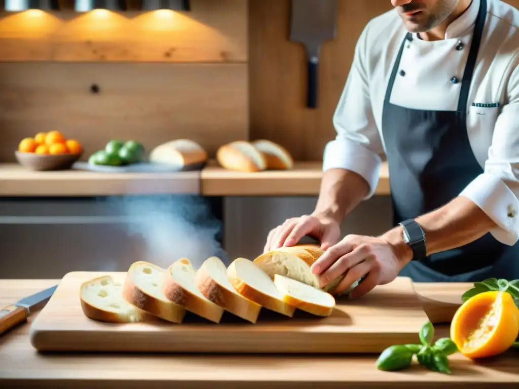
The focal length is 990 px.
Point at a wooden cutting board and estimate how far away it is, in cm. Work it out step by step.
Location: (235, 334)
Endpoints: (33, 327), (425, 321)
Apparent size = sqrt((425 - 33)^2 + (327 - 321)^2) = 392 px
Real size ≈ 57.7 cm
Depth = focal length * real size / apparent size = 990 * 57.7 / 392 = 145.7 cm
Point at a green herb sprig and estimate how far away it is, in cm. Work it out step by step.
Location: (420, 351)
Endpoints: (377, 360), (457, 347)
Apparent size = sqrt((457 - 377)^2 + (360 - 347)^2) = 81 px
Real size ≈ 11.3 cm
Depth = focal length * real size / apparent size = 990 * 11.3 / 81 = 138.1 cm
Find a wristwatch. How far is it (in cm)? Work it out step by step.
Location: (414, 238)
Endpoints: (407, 219), (422, 259)
Apparent size = sqrt((422 - 407)^2 + (259 - 219)^2) = 43 px
Real size ≈ 7.1 cm
Depth = focal length * real size / apparent size = 990 * 7.1 / 43 = 163.5 cm
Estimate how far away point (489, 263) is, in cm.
202.4
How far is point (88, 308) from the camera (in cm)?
148.8
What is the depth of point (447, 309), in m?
1.579
